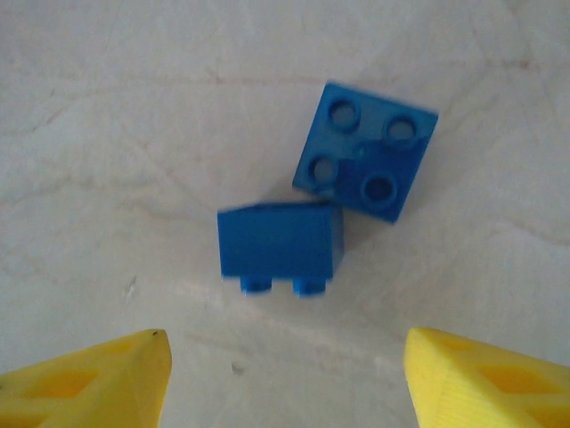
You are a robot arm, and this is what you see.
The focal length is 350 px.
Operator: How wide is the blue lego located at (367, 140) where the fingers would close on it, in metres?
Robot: 0.031
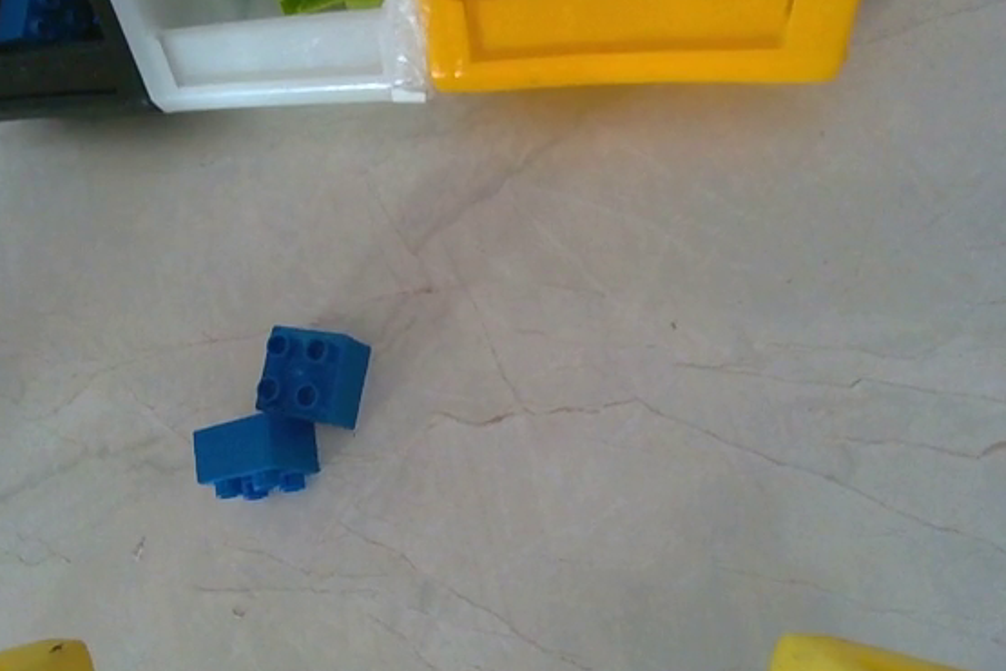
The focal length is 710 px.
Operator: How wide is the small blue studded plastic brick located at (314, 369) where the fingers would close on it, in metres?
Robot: 0.035
